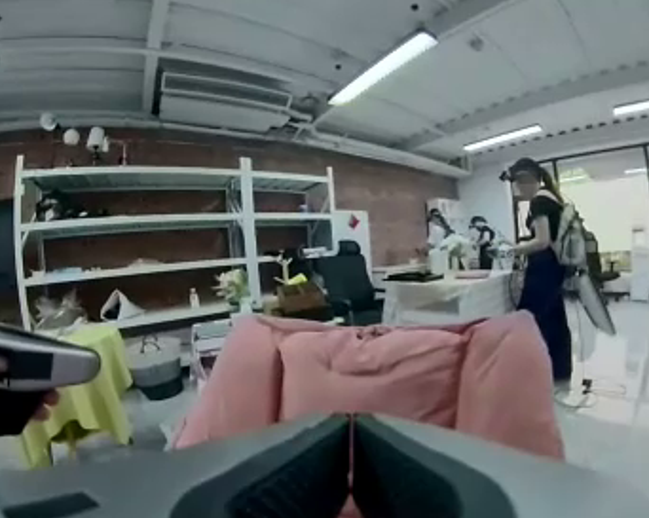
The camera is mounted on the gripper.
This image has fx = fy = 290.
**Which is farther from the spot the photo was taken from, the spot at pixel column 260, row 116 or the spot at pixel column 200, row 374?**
That's the spot at pixel column 260, row 116.

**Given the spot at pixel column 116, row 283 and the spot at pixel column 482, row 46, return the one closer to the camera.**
It's the spot at pixel column 482, row 46.

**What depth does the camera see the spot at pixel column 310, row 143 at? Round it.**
Depth: 3.5 m.

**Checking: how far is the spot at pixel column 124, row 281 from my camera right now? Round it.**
I'd estimate 2.5 m.

